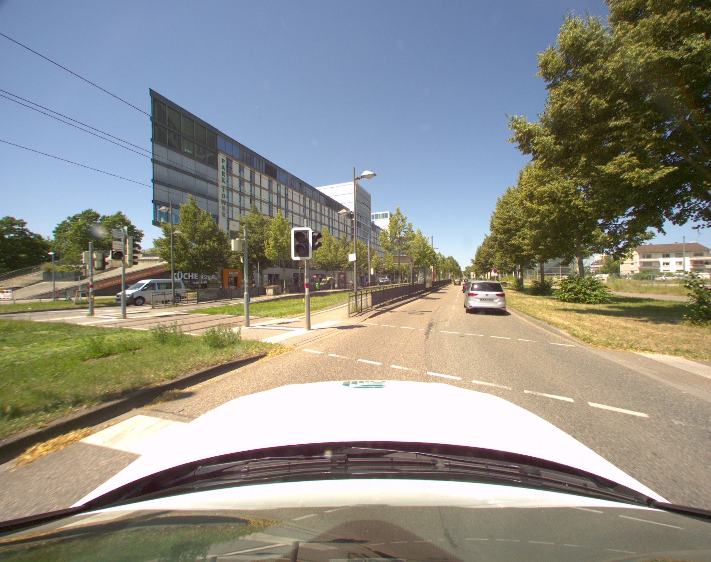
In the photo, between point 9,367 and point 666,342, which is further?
point 666,342

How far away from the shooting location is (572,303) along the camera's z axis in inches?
680

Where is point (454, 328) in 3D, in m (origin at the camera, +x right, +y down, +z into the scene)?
(3.19, 1.64, 9.05)

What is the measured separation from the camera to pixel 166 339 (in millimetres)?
6855

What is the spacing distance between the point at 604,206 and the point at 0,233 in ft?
247

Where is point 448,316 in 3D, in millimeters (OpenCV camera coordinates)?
(3959, 1653, 11952)

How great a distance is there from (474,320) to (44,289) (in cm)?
4740

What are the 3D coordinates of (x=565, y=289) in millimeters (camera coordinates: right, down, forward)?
(14272, 680, 18504)

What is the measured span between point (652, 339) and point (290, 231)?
24932 millimetres

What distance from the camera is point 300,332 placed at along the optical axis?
26.1 feet

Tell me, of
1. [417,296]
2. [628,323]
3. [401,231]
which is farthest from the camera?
[417,296]

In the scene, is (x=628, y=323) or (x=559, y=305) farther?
(x=559, y=305)

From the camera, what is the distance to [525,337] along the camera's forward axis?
7.53 meters

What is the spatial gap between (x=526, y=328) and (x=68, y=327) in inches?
634

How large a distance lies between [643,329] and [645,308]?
7.83m

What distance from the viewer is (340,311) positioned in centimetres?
1331

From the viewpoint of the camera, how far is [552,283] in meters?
26.5

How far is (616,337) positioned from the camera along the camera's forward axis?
7.06 m

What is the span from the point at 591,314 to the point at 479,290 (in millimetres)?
4724

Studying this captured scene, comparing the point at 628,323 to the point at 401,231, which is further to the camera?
the point at 401,231

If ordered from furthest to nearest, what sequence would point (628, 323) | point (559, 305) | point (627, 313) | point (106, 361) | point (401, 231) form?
point (401, 231), point (559, 305), point (627, 313), point (628, 323), point (106, 361)

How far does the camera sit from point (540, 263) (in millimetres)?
29133

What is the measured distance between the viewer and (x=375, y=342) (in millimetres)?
6901
